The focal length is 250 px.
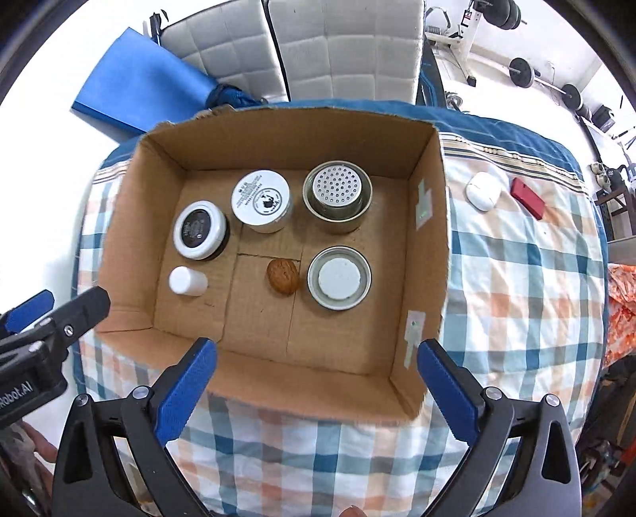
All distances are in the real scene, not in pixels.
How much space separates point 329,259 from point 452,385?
0.616 ft

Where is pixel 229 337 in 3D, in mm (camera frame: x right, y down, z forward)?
(-104, 80, 274)

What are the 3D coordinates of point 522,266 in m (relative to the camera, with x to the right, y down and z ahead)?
(0.276, -0.005, 0.242)

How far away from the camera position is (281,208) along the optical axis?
0.824 feet

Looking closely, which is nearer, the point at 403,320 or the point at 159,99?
the point at 403,320

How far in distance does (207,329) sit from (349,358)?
174mm

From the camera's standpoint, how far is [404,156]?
231 millimetres

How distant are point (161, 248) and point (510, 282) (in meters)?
0.471

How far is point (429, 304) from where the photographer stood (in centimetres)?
17.9

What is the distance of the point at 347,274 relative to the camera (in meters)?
0.244

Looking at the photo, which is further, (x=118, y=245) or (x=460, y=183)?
(x=460, y=183)

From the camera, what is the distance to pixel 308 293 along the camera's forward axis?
0.889ft

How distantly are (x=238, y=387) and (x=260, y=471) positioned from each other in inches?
7.63

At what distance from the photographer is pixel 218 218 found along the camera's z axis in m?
0.265

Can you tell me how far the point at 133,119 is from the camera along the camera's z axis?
418 mm

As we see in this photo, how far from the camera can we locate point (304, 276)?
0.275 metres

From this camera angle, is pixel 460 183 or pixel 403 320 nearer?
pixel 403 320

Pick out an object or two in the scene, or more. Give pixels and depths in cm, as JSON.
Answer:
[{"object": "blue mat", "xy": [139, 95], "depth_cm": 40.2}, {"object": "open cardboard box", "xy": [278, 149], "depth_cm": 25.4}, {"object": "checked tablecloth", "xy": [516, 286], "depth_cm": 24.2}, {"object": "white cream jar", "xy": [260, 201], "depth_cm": 25.3}, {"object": "shallow metal lid", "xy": [339, 276], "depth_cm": 24.5}, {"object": "white case", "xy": [483, 191], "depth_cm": 25.1}]
